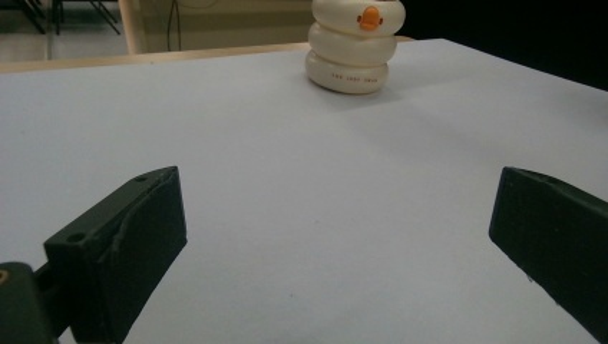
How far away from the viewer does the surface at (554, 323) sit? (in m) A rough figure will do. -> 0.16 m
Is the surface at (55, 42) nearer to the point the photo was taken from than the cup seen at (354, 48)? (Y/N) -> N
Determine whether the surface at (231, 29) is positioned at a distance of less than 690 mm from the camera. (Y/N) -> N
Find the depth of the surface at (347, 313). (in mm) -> 149 mm
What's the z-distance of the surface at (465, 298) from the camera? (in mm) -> 163 mm
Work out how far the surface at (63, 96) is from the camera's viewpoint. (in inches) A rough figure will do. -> 11 in
